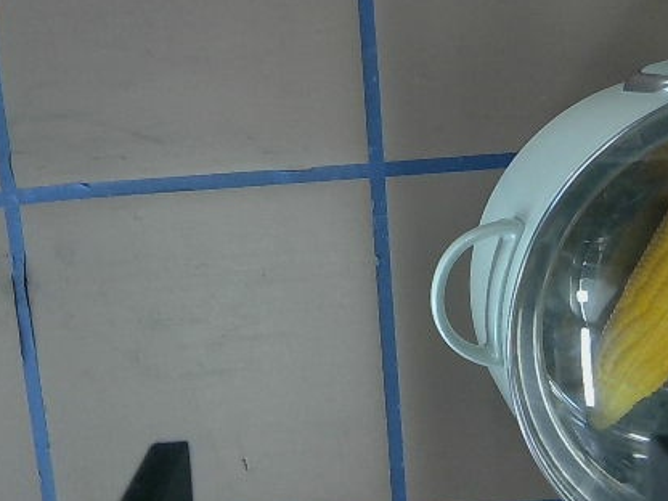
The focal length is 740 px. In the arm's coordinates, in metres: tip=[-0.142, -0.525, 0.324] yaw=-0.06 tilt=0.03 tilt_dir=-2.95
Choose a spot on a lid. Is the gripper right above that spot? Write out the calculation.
Lid: at (594, 233)
Where the gripper would land: (388, 221)
Error right in the picture: about 0.119 m
Error up in the picture: about -0.001 m
Picture right, in the arm's axes = (cos(yaw), sin(yaw)) = (cos(-0.06), sin(-0.06)) = (0.998, -0.060)
Picture up, in the arm's axes = (-sin(yaw), cos(yaw)) = (0.060, 0.998)
Move = error right * picture right + error up * picture up = 0.119 * (0.998, -0.060) + (-0.001) * (0.060, 0.998) = (0.119, -0.008) m
Goal = tip + move = (-0.142, -0.525) + (0.119, -0.008) = (-0.023, -0.533) m
Distance to move = sqrt(0.119^2 + (-0.008)^2) = 0.119 m
Lined up (within 0.02 m)? 0.119 >= 0.02, so no
